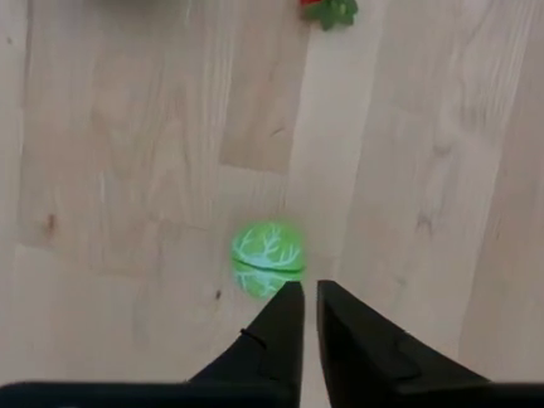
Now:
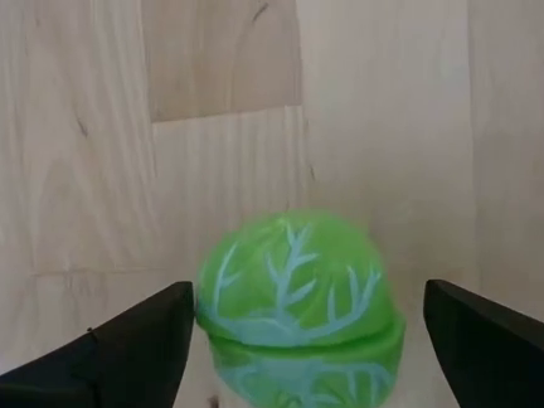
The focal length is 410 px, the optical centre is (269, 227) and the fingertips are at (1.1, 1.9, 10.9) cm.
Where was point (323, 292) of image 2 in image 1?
[280, 251]
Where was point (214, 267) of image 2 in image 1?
[243, 235]
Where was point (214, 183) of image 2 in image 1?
[241, 198]
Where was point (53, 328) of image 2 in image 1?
[148, 245]
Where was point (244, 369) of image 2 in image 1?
[246, 273]
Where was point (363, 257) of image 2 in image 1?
[296, 242]
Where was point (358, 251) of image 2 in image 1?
[295, 239]
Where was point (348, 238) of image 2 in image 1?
[293, 232]
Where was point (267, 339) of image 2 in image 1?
[258, 263]
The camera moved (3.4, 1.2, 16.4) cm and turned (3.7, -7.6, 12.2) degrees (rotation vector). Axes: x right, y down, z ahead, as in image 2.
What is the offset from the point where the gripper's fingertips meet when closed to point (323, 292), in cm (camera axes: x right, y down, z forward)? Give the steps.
Same point in image 1: (280, 251)
Lens distortion: small
Without the rotation = (280, 251) rotated by (-3.7, 7.6, -12.2) degrees = (343, 269)
Disparity in y = 269 - 292 = -23 px
Pixels from centre = 269 - 227 = 42 px
Depth = (focal length × move down - pixels from centre × move ahead) / disparity = (410 × 1.2 - 42 × 16.4) / (-23) = (492 - 688.8) / (-23) = -196.8 / (-23) = 8.6 cm
Right of the camera = (x - centre x) × depth / focal length = (323 - 269) × 8.6 / 410 = 1.1 cm
Down from the camera = (y - centre y) × depth / focal length = (292 - 227) × 8.6 / 410 = 1.4 cm
From the fingertips = (right, down, depth) - fingertips = (1.1, 1.4, 8.6) - (1.1, 1.9, 10.9) = (0.0, -0.5, -2.3) cm
Would the fingertips close on that exact spot? maybe
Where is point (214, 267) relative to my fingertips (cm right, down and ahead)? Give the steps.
Same point in image 1: (243, 235)
Lens distortion: small
Without the rotation = (243, 235) rotated by (-3.7, 7.6, -12.2) degrees = (302, 261)
Disparity in x = 302 - 214 = 88 px
Pixels from centre = 302 - 269 = 33 px
Depth = (focal length × move right - pixels from centre × move ahead) / disparity = (410 × 3.4 - 33 × 16.4) / 88 = (1394 - 541.2) / 88 = 852.8 / 88 = 9.7 cm
Right of the camera = (x - centre x) × depth / focal length = (214 - 269) × 9.7 / 410 = -1.3 cm
Down from the camera = (y - centre y) × depth / focal length = (267 - 227) × 9.7 / 410 = 0.9 cm
From the fingertips = (right, down, depth) - fingertips = (-1.3, 0.9, 9.7) - (1.1, 1.9, 10.9) = (-2.4, -1.0, -1.2) cm
Would the fingertips close on that exact spot? maybe
